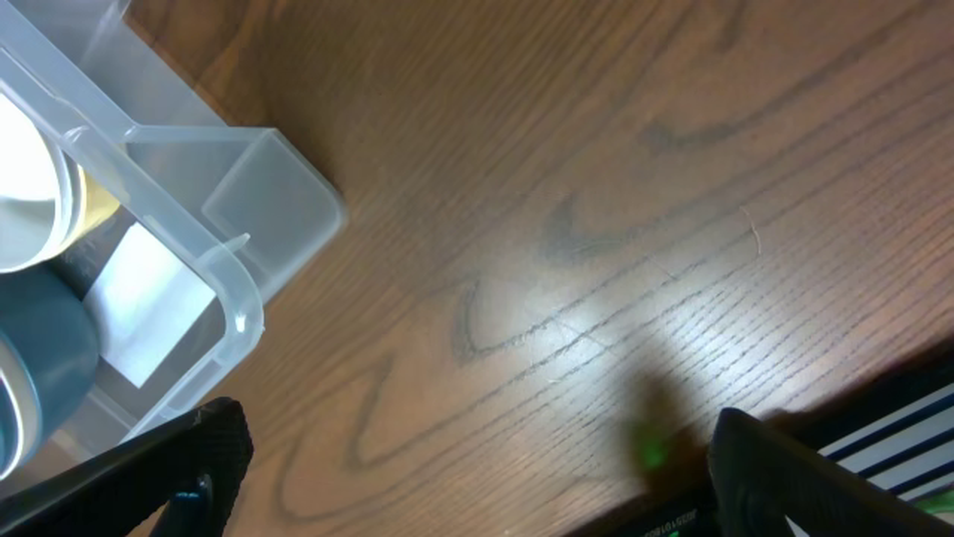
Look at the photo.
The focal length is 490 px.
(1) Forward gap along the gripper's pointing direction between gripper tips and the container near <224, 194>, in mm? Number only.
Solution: 216
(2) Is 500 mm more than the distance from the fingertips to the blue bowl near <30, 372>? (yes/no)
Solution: Yes.
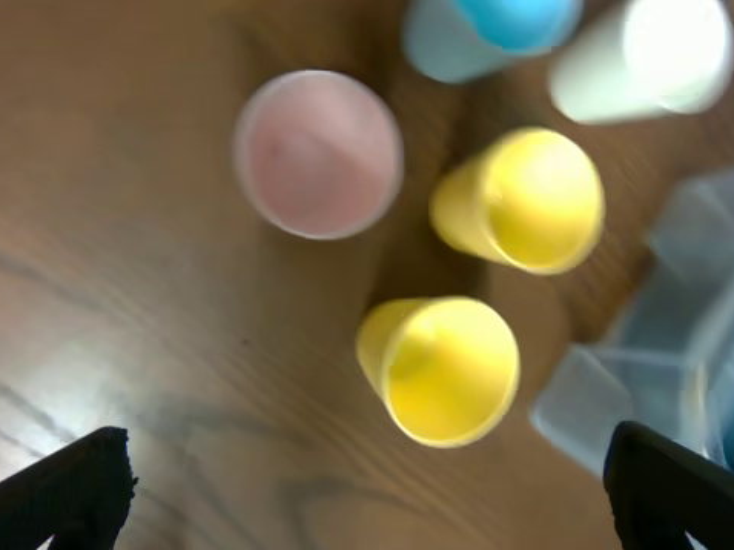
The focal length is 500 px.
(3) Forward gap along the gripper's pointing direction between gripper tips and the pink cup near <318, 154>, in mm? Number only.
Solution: 240
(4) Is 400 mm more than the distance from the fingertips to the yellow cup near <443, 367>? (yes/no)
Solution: Yes.
